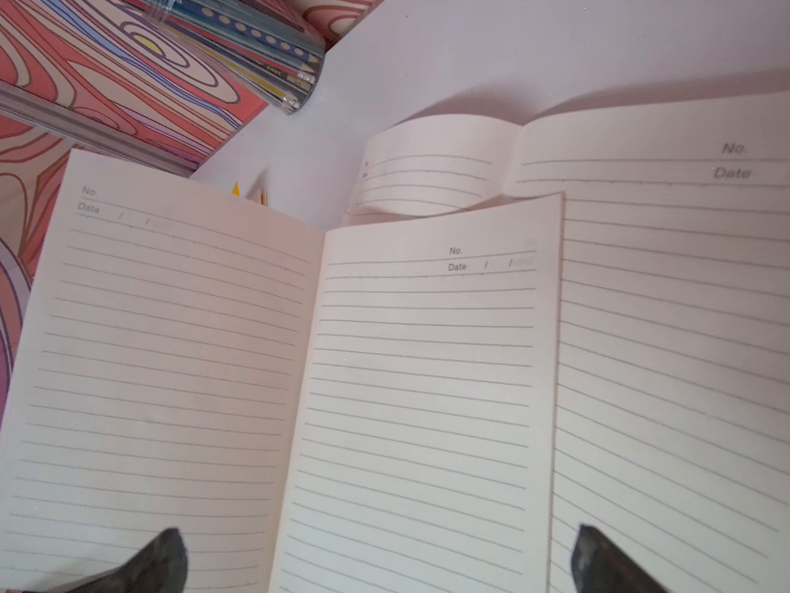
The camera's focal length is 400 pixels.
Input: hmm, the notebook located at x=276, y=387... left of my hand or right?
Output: Left.
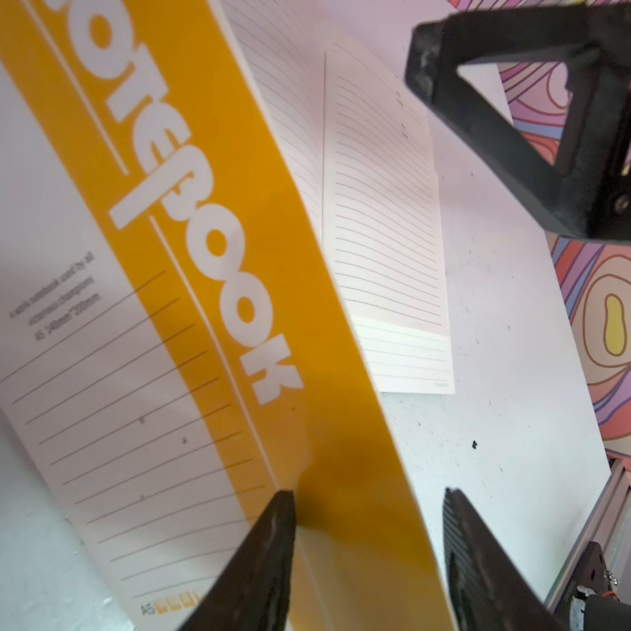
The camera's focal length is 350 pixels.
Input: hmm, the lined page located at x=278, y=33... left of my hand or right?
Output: Left.
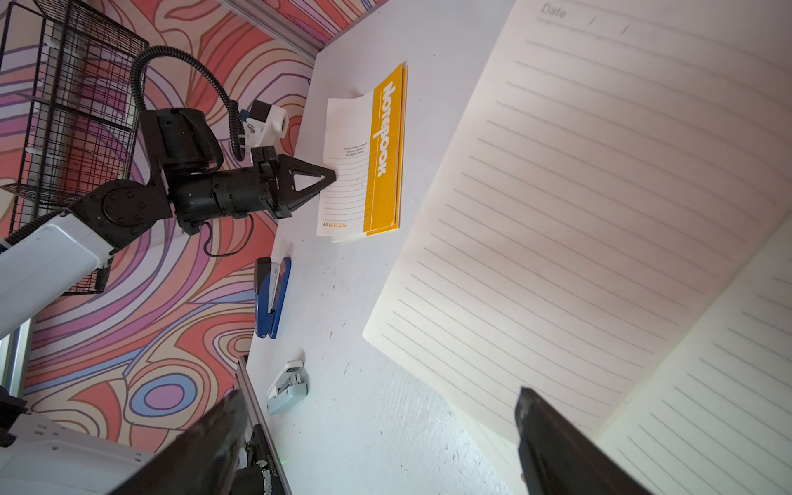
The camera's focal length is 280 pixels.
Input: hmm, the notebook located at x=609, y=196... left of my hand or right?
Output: Right.
